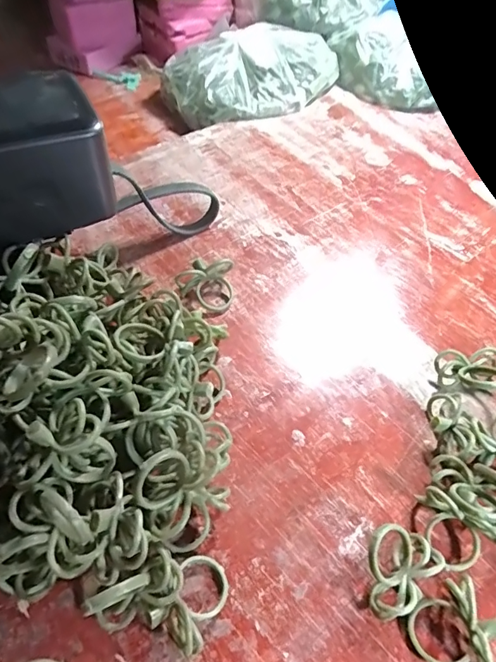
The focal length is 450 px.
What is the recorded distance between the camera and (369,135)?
1.237ft

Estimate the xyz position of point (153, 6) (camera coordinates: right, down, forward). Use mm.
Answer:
(-93, -319, 438)

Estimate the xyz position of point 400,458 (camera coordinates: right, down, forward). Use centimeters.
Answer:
(7.3, 6.1, 21.5)

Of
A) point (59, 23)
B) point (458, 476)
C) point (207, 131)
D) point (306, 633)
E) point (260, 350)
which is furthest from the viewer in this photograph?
point (59, 23)

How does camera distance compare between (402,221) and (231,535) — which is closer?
(231,535)

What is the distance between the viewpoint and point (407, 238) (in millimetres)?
307

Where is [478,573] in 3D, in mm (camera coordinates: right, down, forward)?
(97, 102, 188)

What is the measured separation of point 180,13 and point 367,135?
21.8 cm

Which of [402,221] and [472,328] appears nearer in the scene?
[472,328]

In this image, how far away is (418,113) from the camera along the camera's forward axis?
40.1 cm

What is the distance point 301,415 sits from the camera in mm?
223

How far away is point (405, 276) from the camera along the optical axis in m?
0.285

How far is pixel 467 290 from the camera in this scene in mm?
283

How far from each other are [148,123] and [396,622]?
1.321 ft

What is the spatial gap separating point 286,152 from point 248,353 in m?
0.192

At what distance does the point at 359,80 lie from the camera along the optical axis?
0.402 m

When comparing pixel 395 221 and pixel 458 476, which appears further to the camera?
pixel 395 221

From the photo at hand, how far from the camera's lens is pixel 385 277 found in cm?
28.4

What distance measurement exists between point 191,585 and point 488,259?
0.879ft

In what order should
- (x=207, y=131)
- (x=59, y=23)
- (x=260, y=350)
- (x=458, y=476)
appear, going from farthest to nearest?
1. (x=59, y=23)
2. (x=207, y=131)
3. (x=260, y=350)
4. (x=458, y=476)

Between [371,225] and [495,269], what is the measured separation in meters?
0.086

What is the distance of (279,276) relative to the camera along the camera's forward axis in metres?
0.276

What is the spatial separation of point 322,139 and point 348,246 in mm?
122
